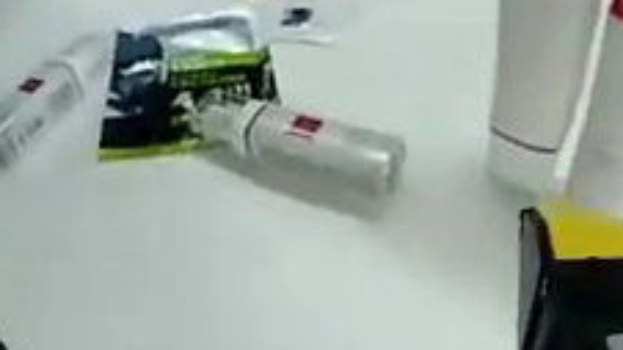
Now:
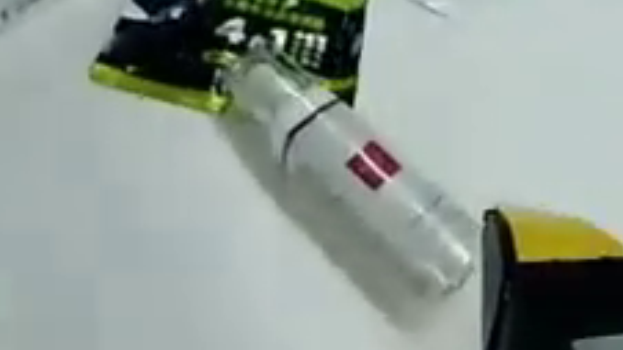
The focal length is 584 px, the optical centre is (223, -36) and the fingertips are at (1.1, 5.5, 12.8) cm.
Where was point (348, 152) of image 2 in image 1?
[284, 130]
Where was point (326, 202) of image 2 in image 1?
[286, 163]
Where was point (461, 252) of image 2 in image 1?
[380, 155]
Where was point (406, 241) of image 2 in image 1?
[343, 161]
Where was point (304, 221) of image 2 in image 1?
[277, 185]
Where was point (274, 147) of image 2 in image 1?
[239, 149]
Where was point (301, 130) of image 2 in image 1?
[251, 129]
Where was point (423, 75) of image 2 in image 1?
[324, 81]
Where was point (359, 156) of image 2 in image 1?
[292, 125]
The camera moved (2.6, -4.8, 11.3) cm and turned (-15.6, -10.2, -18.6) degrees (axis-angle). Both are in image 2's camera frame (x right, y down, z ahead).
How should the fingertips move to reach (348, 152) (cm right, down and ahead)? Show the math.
Same point in image 1: (284, 130)
Lens distortion: small
Corrected for the turn = (284, 130) rotated by (15.6, 10.2, 18.6) degrees = (355, -2)
Shift in y = -2 - 152 = -154 px
Pixels from centre = -2 - (-36) = 34 px
Depth = (focal length * move down - pixels from centre * move ahead) / shift = (584 * (-4.8) - 34 * 11.3) / (-154) = (-2803.2 - 384.2) / (-154) = -3187.4 / (-154) = 20.7 cm
Right of the camera: about 4.7 cm
Down from the camera: about 7.0 cm
Offset = (right, down, depth) - fingertips = (4.7, 7.0, 20.7) - (1.1, 5.5, 12.8) = (3.6, 1.5, 7.9) cm
If I closed now, would that point be between the fingertips? no
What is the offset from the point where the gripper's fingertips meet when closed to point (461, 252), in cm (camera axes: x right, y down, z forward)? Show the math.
Same point in image 1: (380, 155)
Lens distortion: too large to triangulate
Depth by eye: about 16.7 cm
Right of the camera: about 8.0 cm
Down from the camera: about 9.7 cm
Offset = (right, down, depth) - fingertips = (8.0, 9.7, 16.7) - (1.1, 5.5, 12.8) = (6.9, 4.2, 3.9) cm
If I closed now, would that point be between the fingertips? no
